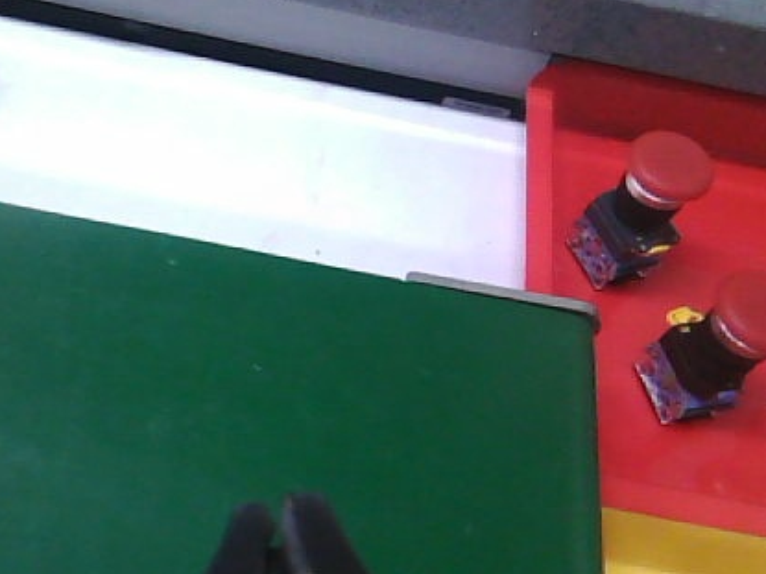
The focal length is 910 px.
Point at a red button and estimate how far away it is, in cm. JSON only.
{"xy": [669, 161], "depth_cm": 39.4}
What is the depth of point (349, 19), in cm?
47.8
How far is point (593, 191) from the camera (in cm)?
48.5
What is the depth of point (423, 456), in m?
0.321
